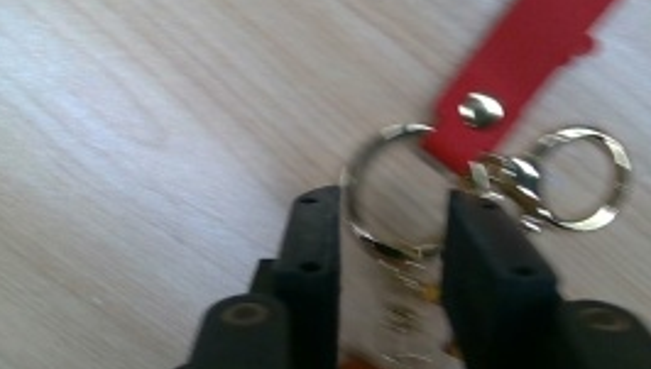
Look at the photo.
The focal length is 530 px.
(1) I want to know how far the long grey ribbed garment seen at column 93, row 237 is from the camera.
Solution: no long grey ribbed garment in view
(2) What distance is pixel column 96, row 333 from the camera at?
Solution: 12.7cm
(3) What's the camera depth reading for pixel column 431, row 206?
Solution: 12.0cm
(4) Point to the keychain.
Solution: column 554, row 32
